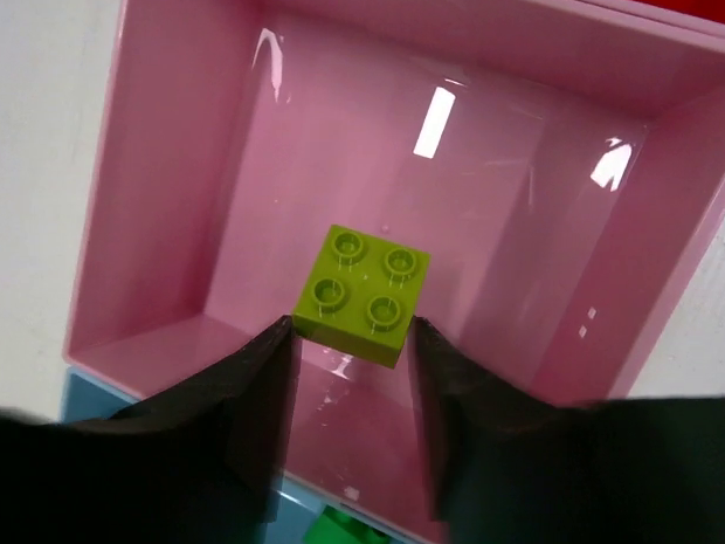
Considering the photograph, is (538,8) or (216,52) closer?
(538,8)

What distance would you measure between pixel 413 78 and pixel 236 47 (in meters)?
0.070

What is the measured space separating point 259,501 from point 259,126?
0.152 m

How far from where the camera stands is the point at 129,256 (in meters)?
0.168

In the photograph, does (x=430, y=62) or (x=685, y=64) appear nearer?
(x=685, y=64)

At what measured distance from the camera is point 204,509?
0.070m

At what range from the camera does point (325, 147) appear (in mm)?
193

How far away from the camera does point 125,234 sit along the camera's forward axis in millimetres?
162

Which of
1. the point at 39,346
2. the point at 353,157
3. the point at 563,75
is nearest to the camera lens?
the point at 563,75

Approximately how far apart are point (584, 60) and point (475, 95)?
0.167 feet

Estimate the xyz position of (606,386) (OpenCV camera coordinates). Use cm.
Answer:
(6.2, 2.9, 11.5)

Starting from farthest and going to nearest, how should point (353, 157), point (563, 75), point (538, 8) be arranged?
point (353, 157)
point (563, 75)
point (538, 8)

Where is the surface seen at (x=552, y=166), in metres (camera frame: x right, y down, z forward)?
(0.071, -0.039, 0.170)

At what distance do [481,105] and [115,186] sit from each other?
13.3 cm

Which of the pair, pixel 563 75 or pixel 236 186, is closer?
pixel 563 75

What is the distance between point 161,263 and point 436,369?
133 mm

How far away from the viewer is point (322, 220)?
199 mm

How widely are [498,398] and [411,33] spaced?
5.17 inches

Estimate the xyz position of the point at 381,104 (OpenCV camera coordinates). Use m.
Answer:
(0.008, -0.067, 0.183)

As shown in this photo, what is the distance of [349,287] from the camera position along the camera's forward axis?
138 millimetres

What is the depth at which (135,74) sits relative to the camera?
142 mm

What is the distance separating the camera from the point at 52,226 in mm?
246

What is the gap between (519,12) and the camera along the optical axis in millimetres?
110
